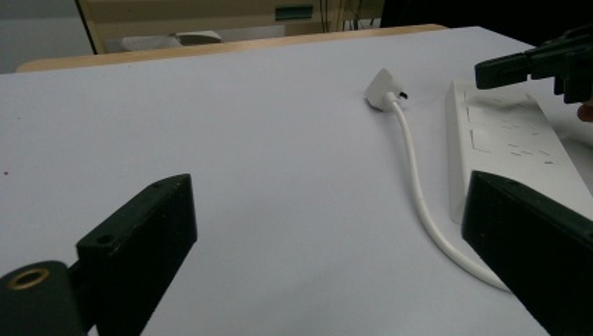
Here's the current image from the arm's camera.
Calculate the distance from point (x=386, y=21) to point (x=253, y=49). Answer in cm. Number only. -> 111.8
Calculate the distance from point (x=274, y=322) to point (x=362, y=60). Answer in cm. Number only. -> 38.2
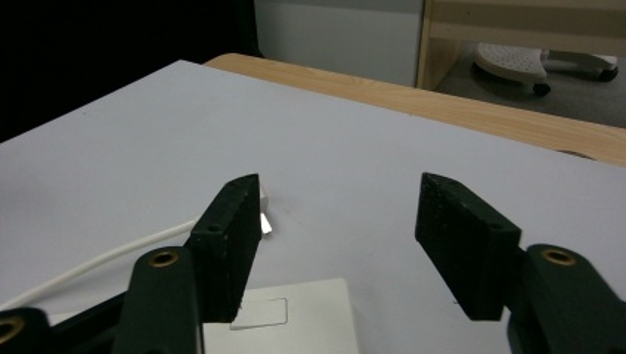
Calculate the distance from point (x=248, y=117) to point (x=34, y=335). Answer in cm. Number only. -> 32.9
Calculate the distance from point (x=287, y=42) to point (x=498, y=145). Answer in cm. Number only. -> 144.6
